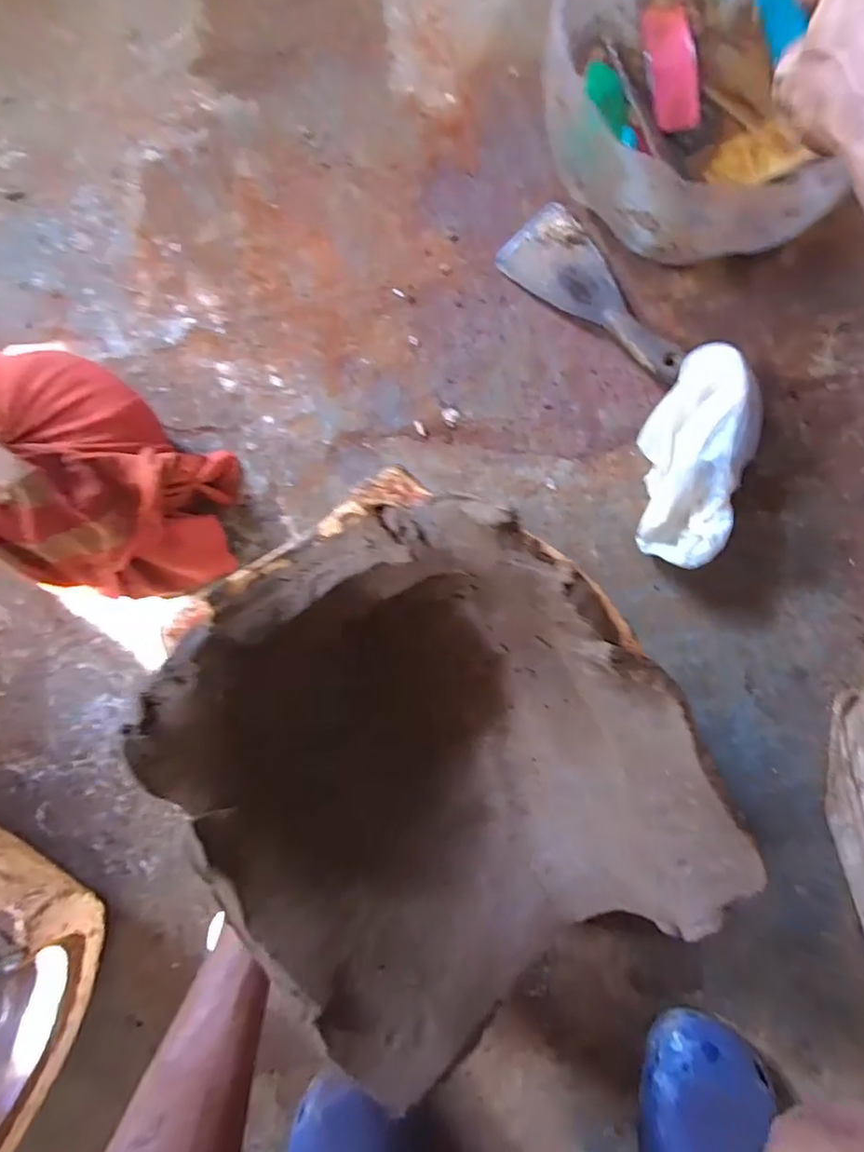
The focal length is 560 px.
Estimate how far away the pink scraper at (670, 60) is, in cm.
45.1
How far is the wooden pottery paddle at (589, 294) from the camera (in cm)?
46.8
